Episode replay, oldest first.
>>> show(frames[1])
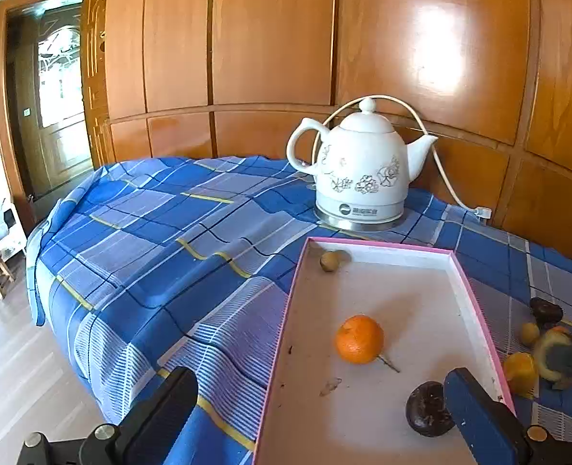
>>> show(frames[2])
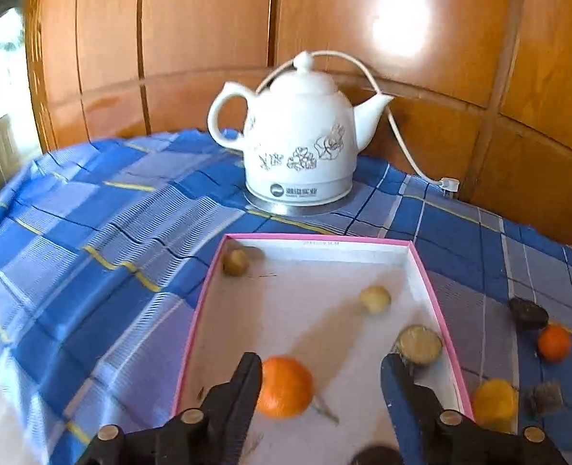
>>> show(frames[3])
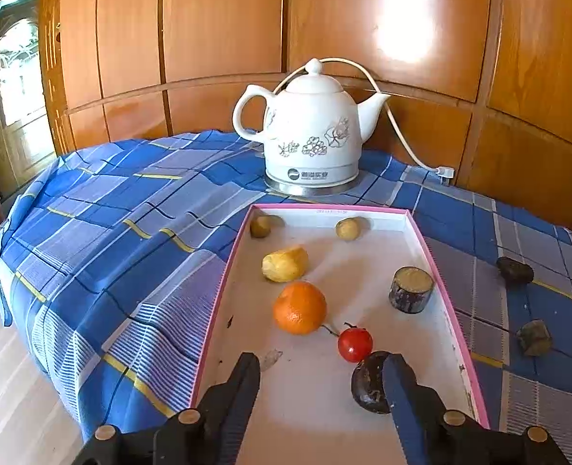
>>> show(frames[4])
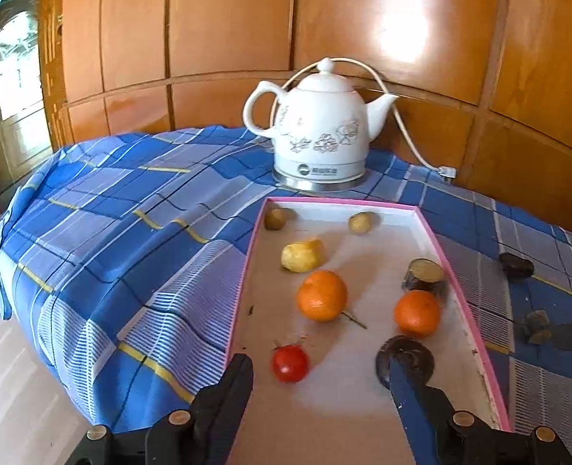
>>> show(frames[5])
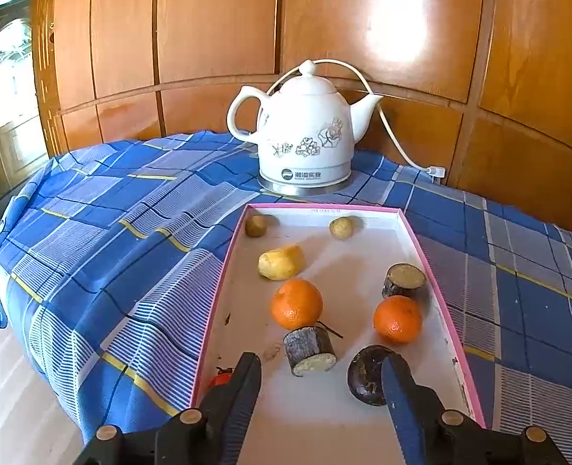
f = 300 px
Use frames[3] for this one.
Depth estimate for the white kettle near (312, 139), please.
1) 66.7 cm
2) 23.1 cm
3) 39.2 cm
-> 3
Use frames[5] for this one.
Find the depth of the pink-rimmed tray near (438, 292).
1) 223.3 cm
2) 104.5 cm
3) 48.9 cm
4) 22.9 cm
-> 4
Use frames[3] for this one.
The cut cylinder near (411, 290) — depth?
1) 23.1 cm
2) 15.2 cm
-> 1
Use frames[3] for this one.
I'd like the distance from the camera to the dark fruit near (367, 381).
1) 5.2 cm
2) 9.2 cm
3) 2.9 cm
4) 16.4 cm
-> 4
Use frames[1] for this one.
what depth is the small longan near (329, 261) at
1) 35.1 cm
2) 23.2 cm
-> 1
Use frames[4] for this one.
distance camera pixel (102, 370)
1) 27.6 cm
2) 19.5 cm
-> 2
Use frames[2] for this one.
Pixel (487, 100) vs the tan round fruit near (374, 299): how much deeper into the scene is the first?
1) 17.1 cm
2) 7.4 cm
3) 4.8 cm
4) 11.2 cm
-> 4
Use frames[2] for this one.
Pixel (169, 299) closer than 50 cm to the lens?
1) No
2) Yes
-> 2
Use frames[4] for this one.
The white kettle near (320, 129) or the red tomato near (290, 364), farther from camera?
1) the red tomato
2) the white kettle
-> 2
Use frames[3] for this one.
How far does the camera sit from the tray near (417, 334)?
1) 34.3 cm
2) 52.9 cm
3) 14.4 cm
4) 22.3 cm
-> 4
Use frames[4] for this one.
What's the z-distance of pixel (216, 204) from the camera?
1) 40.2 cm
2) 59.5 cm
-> 1
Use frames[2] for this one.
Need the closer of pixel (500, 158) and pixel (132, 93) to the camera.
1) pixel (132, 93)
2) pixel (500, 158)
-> 2
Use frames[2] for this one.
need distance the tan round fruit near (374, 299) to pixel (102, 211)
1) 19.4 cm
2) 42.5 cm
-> 2
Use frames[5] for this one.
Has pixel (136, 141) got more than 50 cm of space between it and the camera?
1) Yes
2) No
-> 1
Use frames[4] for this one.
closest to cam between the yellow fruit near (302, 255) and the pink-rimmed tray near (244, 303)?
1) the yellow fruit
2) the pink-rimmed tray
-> 2
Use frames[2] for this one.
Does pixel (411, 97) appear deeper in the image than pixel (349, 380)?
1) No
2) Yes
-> 2
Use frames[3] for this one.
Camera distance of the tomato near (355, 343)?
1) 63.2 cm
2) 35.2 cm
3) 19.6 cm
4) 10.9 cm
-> 3
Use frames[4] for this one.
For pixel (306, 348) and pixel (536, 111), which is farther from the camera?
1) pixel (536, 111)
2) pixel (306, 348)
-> 1
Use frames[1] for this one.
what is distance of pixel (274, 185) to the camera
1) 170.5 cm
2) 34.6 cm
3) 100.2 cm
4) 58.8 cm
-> 4
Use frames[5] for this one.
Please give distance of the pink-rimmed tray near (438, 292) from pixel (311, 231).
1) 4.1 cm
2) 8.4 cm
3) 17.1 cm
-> 3
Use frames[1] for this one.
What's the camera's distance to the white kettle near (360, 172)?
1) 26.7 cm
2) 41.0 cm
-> 2
